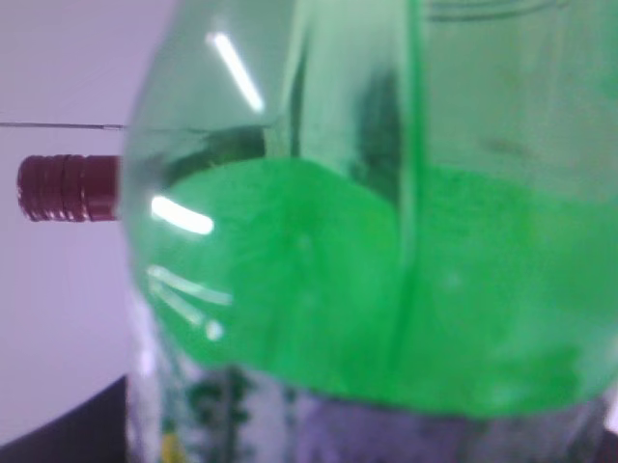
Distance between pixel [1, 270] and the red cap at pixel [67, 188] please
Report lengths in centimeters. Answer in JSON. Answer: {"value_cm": 29.0}
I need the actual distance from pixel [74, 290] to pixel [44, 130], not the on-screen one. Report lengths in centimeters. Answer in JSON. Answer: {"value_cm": 14.8}
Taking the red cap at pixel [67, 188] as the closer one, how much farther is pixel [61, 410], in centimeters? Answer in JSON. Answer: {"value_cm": 27.3}
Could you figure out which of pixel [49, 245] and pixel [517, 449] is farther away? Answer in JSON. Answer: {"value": "pixel [49, 245]"}
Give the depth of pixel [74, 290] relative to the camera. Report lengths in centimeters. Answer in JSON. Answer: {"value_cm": 44.4}
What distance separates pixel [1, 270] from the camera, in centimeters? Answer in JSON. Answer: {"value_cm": 42.7}
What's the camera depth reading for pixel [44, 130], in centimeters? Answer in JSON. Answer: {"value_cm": 39.9}
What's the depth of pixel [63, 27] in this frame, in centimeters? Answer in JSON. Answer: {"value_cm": 38.0}
